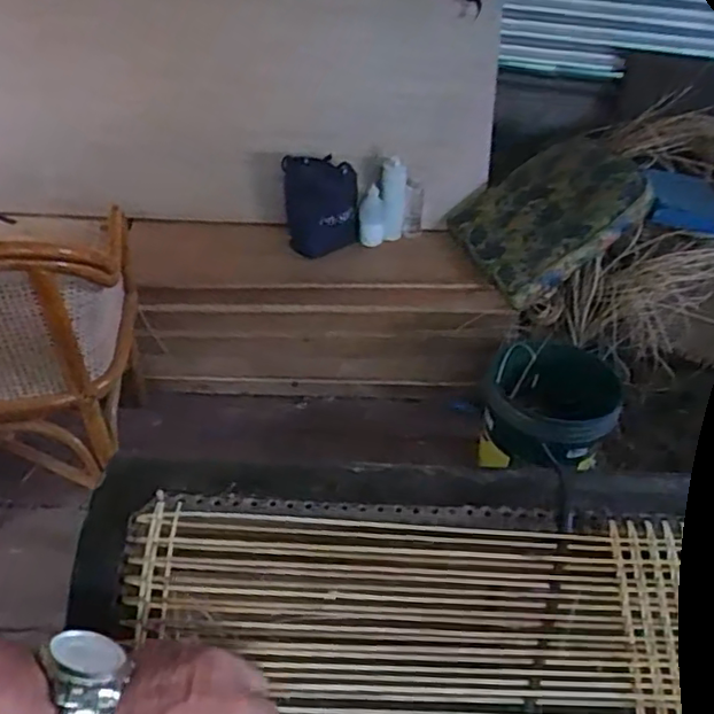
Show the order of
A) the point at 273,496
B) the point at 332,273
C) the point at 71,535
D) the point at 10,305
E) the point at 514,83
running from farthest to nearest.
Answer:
1. the point at 514,83
2. the point at 332,273
3. the point at 71,535
4. the point at 10,305
5. the point at 273,496

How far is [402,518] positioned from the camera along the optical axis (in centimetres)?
48.3

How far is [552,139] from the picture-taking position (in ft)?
6.564

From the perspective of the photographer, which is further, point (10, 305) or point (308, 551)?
point (10, 305)

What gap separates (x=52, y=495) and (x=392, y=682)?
1.321m

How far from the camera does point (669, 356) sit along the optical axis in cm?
169.3

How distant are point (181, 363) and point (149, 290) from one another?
0.212 meters

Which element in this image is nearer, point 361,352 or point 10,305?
point 10,305

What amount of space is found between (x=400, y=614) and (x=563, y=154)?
5.132ft

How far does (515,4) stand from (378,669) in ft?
6.274

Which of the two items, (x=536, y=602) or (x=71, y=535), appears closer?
(x=536, y=602)

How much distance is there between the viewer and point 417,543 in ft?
1.551

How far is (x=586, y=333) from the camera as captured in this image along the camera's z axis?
5.744 feet

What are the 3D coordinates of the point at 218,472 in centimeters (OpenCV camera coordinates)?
(-10.2, 8.5, 51.0)

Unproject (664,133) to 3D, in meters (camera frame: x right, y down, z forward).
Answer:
(0.816, -0.594, 1.839)

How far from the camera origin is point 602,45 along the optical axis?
1.925m

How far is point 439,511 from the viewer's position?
0.487 m

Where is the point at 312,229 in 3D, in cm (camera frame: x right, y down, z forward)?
(-12.0, -34.8, 188.0)

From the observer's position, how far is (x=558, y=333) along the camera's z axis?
175.1cm

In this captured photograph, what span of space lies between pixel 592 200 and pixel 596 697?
53.16 inches

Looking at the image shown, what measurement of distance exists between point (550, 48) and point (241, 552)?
1905mm

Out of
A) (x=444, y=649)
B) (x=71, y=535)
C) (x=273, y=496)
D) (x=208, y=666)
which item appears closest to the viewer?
(x=208, y=666)

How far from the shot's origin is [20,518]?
5.092 ft
